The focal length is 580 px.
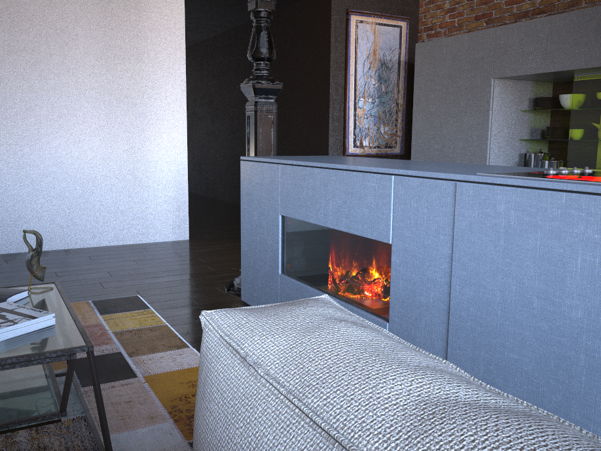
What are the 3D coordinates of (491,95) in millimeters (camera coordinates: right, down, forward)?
(1502, -1026, 4603)

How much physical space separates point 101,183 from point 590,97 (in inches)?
153

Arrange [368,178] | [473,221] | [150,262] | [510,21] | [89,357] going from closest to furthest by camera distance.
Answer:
[89,357] < [473,221] < [368,178] < [150,262] < [510,21]

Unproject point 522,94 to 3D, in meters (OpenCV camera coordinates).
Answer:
(1.80, -1.06, 4.76)

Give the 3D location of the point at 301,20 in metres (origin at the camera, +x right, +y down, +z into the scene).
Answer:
(0.01, -2.22, 6.30)

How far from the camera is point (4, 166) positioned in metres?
4.55

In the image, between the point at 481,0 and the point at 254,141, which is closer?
the point at 254,141

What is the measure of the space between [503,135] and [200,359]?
14.0 feet

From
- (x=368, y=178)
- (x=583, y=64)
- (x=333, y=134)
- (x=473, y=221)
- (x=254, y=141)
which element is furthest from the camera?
(x=333, y=134)

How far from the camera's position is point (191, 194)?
953cm

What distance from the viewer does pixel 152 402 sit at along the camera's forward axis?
205cm

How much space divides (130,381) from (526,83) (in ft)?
13.0

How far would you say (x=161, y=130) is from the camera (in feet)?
16.8

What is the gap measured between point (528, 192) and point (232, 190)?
22.8 feet

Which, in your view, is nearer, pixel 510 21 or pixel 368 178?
pixel 368 178

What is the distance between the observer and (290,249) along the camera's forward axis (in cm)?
282

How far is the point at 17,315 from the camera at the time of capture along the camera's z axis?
1.64 metres

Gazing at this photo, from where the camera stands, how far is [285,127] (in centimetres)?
678

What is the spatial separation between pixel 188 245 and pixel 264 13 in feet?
7.73

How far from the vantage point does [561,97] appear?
4.51m

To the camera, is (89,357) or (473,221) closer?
(89,357)

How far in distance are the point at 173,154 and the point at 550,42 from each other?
3159 mm

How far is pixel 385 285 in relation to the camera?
2168 millimetres
